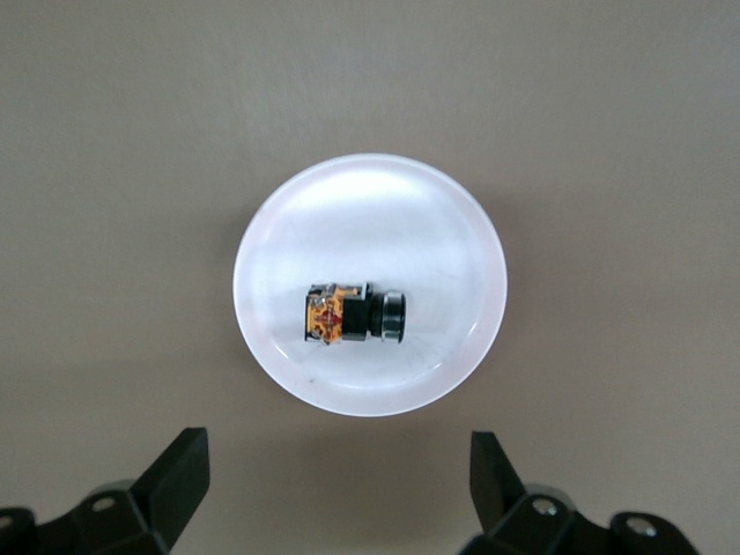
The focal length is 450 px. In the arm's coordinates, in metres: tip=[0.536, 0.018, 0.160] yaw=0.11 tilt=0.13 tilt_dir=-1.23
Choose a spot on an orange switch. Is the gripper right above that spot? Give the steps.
Orange switch: pixel (354, 313)
Spot straight below the gripper: (348, 321)
Gap right in the image ≈ 0.005 m
Gap up in the image ≈ 0.006 m
Image right, in the arm's axes = (cos(yaw), sin(yaw)) = (cos(0.11), sin(0.11)) = (0.994, 0.110)
Image up, in the arm's axes = (-sin(yaw), cos(yaw)) = (-0.110, 0.994)
Move = gap right × image right + gap up × image up = 0.005 × (0.994, 0.110) + 0.006 × (-0.110, 0.994) = (0.004, 0.007) m
Goal = tip + move = (0.536, 0.018) + (0.004, 0.007) = (0.540, 0.025) m
Length of the move = √(0.004² + 0.007²) = 0.008 m
Lined up (within 0.02 m)? 0.008 < 0.02, so yes
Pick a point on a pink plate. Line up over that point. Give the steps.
Pink plate: pixel (371, 221)
Spot straight below the gripper: (348, 321)
Gap right in the image ≈ 0.018 m
Gap up in the image ≈ 0.062 m
Image right, in the arm's axes = (cos(yaw), sin(yaw)) = (cos(0.11), sin(0.11)) = (0.994, 0.110)
Image up, in the arm's axes = (-sin(yaw), cos(yaw)) = (-0.110, 0.994)
Move = gap right × image right + gap up × image up = 0.018 × (0.994, 0.110) + 0.062 × (-0.110, 0.994) = (0.011, 0.064) m
Goal = tip + move = (0.536, 0.018) + (0.011, 0.064) = (0.547, 0.082) m
Length of the move = √(0.011² + 0.064²) = 0.065 m
Lined up already (within 0.02 m)? 0.065 ≥ 0.02, so no
